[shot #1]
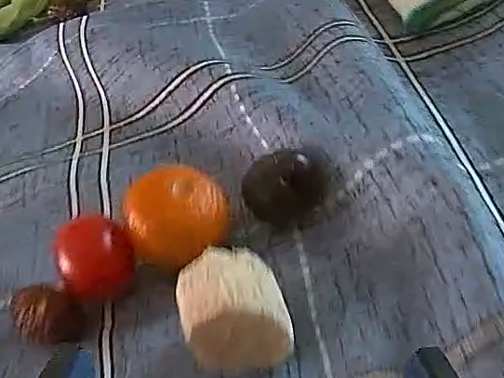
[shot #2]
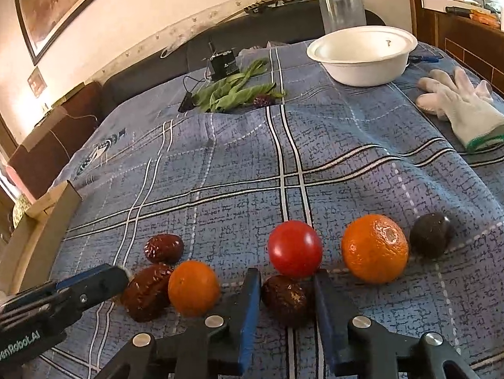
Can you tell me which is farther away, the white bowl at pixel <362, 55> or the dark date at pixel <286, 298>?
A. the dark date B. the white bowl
B
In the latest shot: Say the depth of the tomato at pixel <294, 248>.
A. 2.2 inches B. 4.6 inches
B
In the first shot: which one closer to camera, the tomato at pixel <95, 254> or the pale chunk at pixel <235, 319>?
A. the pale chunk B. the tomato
A
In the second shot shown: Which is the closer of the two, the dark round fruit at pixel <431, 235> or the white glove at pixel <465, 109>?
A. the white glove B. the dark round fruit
B
